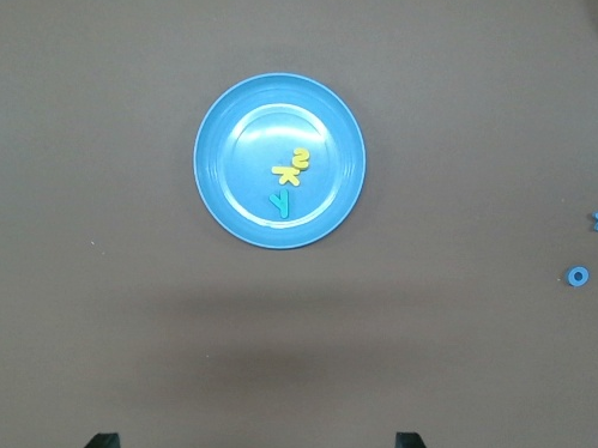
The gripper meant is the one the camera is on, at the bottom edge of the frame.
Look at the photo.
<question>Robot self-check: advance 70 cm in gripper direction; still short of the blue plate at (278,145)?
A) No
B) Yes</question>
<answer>A</answer>
